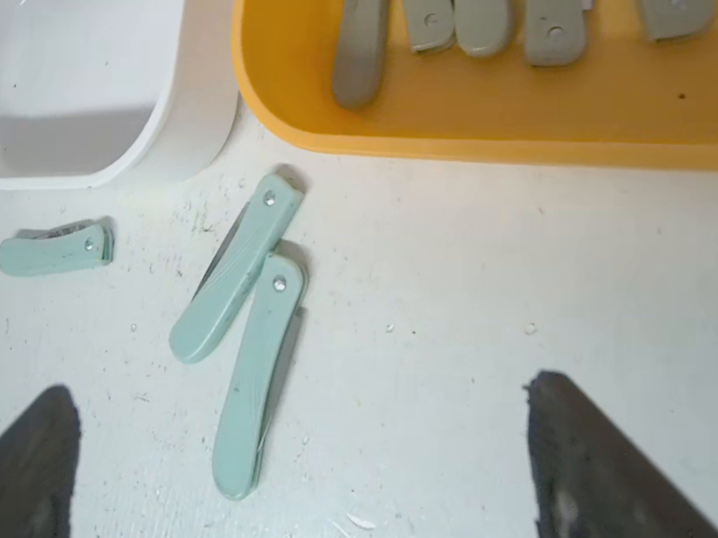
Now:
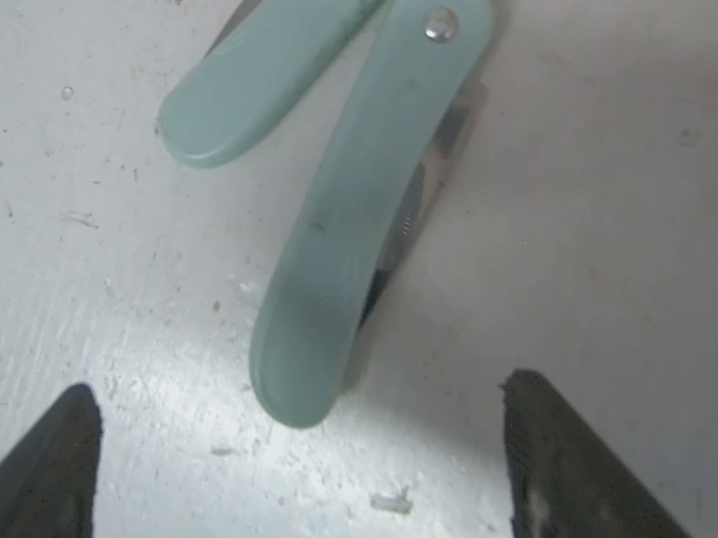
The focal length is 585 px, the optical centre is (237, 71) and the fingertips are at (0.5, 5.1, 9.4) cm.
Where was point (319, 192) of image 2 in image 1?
[236, 371]
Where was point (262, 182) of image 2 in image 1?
[220, 369]
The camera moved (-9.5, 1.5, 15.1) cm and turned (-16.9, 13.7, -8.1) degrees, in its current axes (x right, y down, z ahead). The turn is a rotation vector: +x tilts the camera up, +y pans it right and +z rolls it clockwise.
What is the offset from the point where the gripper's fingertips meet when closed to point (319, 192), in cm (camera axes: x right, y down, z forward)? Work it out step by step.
Same point in image 1: (236, 371)
Lens distortion: small
Corrected for the turn = (236, 371) rotated by (16.9, -13.7, 8.1) degrees = (71, 171)
Parallax in x = 71 - 319 = -248 px
Pixels from centre = 71 - 237 = -166 px
Depth = (focal length * move right - pixels from centre * move ahead) / parallax = (585 * (-9.5) - (-166) * 15.1) / (-248) = (-5557.5 - (-2506.6)) / (-248) = -3050.9 / (-248) = 12.3 cm
Right of the camera = (x - centre x) * depth / focal length = (319 - 237) * 12.3 / 585 = 1.7 cm
Down from the camera = (y - centre y) * depth / focal length = (192 - 71) * 12.3 / 585 = 2.5 cm
Offset = (right, down, depth) - fingertips = (1.7, 2.5, 12.3) - (0.5, 5.1, 9.4) = (1.2, -2.6, 2.9) cm
If I closed now, would that point be between the fingertips? no
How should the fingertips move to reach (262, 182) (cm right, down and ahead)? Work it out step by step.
Same point in image 1: (220, 369)
Lens distortion: small
Corrected for the turn = (220, 369) rotated by (16.9, -13.7, 8.1) degrees = (56, 168)
Parallax in x = 56 - 262 = -206 px
Pixels from centre = 56 - 237 = -181 px
Depth = (focal length * move right - pixels from centre * move ahead) / parallax = (585 * (-9.5) - (-181) * 15.1) / (-206) = (-5557.5 - (-2733.1)) / (-206) = -2824.4 / (-206) = 13.7 cm
Right of the camera ~ 0.6 cm
Down from the camera ~ 2.4 cm
Offset = (right, down, depth) - fingertips = (0.6, 2.4, 13.7) - (0.5, 5.1, 9.4) = (0.1, -2.7, 4.3) cm
If I closed now, would that point be between the fingertips? no
